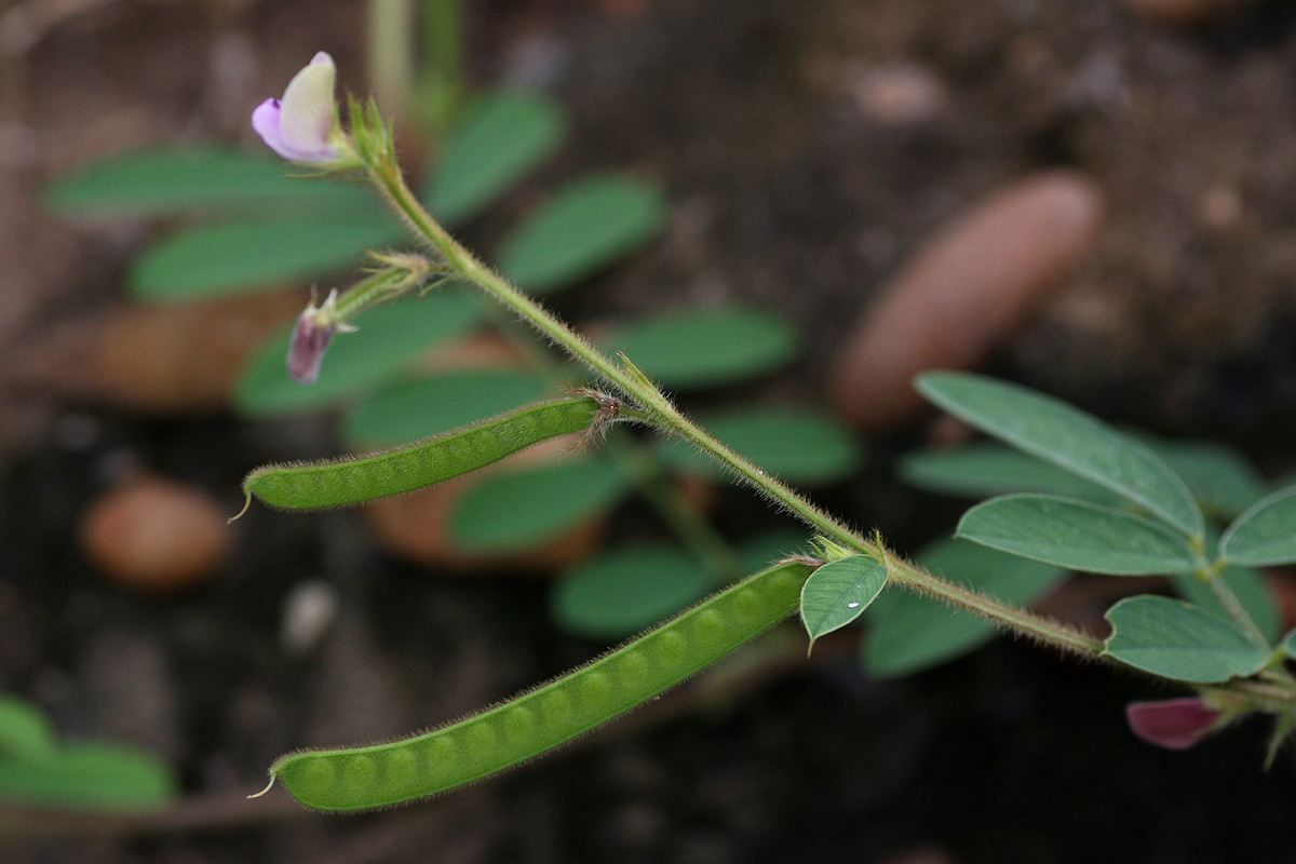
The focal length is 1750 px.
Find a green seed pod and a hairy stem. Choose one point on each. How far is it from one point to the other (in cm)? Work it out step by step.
Green seed pod: at (545, 705), depth ~ 10.8 cm
Hairy stem: at (727, 455), depth ~ 10.8 cm
Offset across the image ~ 1.9 cm
Depth offset = 10.8 - 10.8 = 0.0 cm
Straight-line distance = sqrt(offset across the image**2 + depth offset**2) = sqrt(1.9**2 + 0.0**2) = 1.9 cm
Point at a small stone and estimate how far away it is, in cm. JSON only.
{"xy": [964, 292], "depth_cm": 16.7}
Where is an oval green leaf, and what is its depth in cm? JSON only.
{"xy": [197, 186], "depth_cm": 17.4}
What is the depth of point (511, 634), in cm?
18.2
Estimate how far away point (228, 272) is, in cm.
16.7
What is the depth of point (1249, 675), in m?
0.11
